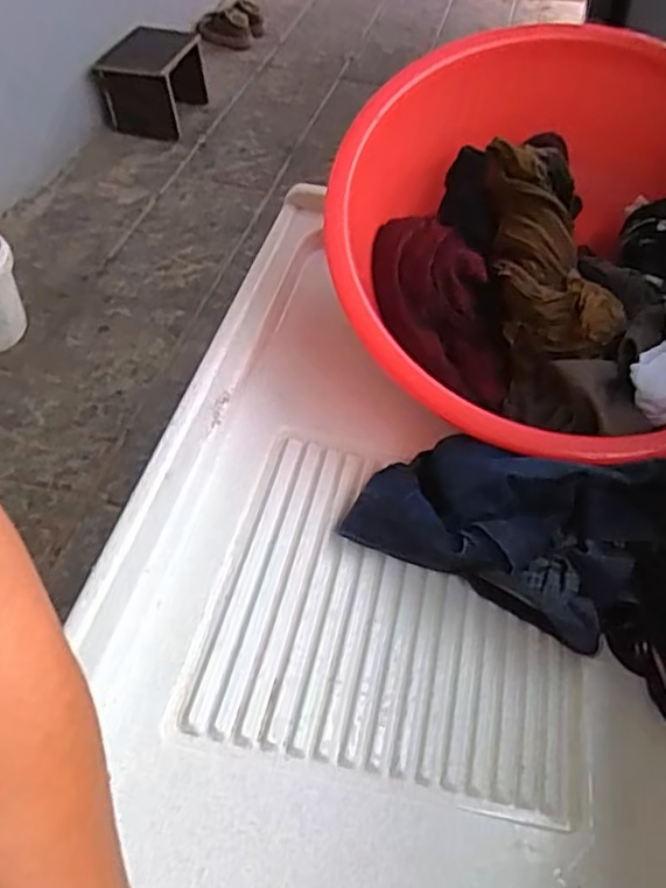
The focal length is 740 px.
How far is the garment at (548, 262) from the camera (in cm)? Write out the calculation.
Edges: (527, 142), (569, 359)
Physical size ≈ 19.1 cm
Size in the image = √((569 − 527)² + (359 − 142)²) = 221 px
Depth = focal length × physical size / size in the image = 740 × 19.1 / 221 = 64.0 cm
